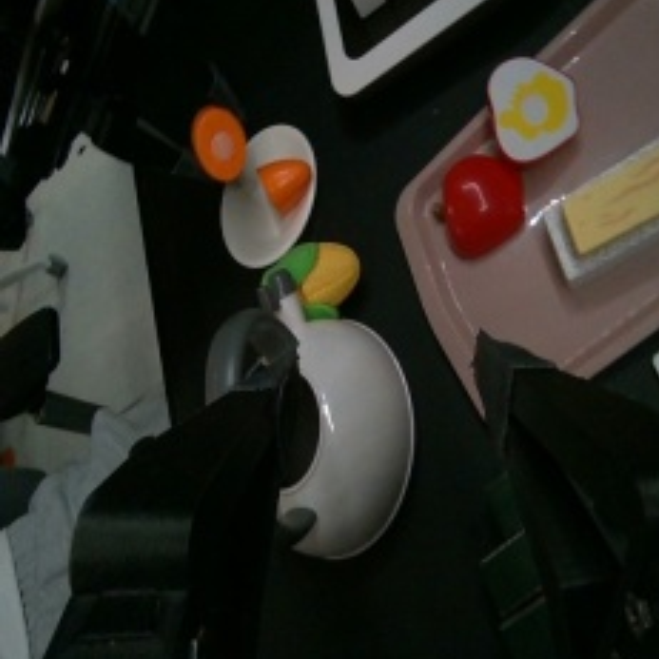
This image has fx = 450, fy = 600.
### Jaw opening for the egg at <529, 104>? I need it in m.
It measures about 0.047 m.

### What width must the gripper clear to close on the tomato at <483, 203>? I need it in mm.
About 52 mm, judging by the image.

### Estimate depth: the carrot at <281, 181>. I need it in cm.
Depth: 37.1 cm.

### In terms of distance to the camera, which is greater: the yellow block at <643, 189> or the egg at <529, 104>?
The egg is farther.

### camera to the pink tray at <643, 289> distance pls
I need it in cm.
25.0 cm from the camera.

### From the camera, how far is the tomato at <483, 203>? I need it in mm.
Looks like 282 mm.

